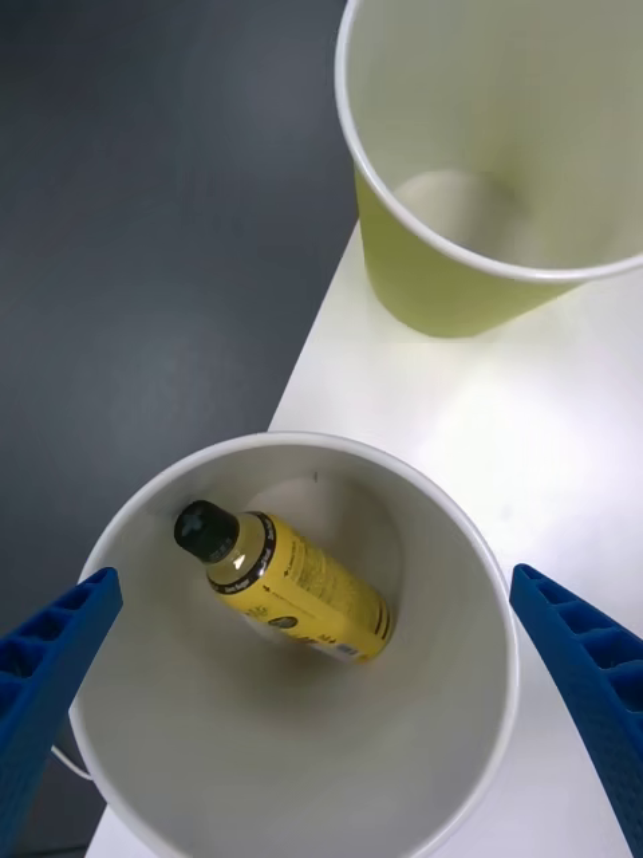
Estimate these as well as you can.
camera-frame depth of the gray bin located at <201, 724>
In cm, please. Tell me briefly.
Roughly 30.9 cm from the viewpoint.

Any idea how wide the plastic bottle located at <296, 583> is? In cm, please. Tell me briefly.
My estimate is 5.8 cm.

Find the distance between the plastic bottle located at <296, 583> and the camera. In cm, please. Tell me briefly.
It's 32.3 cm away.

